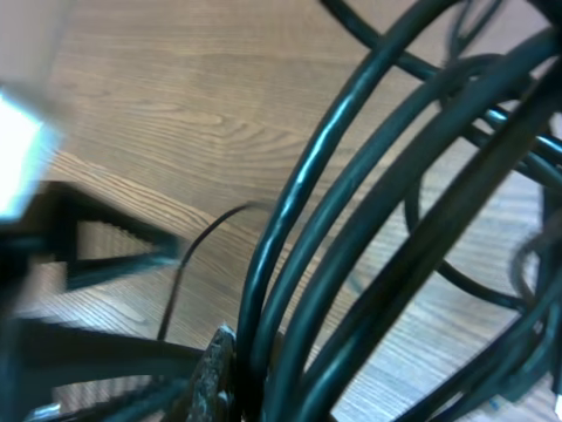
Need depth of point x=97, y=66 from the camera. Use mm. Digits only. 641
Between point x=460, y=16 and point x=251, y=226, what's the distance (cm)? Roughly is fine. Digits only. 30
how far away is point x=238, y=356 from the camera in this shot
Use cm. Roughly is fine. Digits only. 8
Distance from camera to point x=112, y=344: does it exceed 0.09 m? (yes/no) yes
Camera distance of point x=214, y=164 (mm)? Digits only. 482
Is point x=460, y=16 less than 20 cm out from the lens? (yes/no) no
